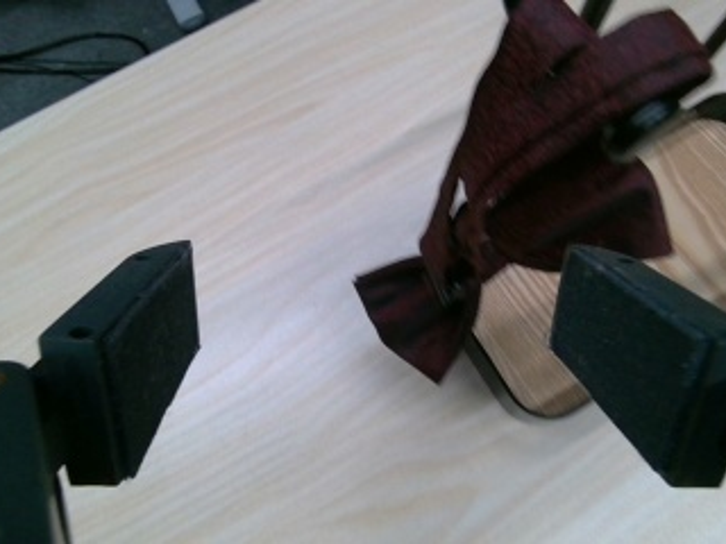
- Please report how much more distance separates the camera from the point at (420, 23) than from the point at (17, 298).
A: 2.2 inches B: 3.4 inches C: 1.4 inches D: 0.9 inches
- A
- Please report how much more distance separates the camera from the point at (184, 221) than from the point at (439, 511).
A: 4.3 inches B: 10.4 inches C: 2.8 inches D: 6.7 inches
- C
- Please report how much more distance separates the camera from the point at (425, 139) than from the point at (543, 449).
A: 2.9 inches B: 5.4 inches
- A
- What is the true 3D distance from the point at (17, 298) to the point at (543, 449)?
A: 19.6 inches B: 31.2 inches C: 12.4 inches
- C
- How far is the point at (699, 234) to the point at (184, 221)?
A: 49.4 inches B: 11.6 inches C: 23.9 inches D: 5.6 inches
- B
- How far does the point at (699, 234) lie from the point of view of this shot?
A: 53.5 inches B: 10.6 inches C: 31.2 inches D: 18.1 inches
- B
